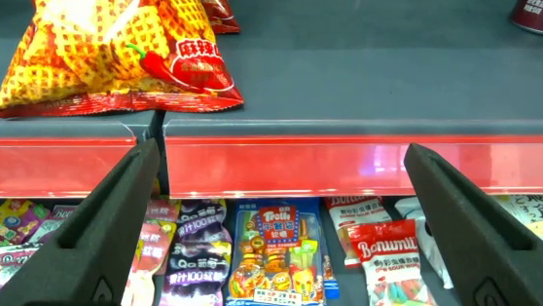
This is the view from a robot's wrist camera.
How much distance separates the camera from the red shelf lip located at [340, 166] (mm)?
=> 258
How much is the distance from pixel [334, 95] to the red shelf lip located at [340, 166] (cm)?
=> 5.7
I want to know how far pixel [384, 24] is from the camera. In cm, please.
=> 34.8
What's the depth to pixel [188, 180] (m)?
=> 0.257
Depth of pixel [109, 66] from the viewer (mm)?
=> 234
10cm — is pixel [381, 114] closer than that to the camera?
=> No.
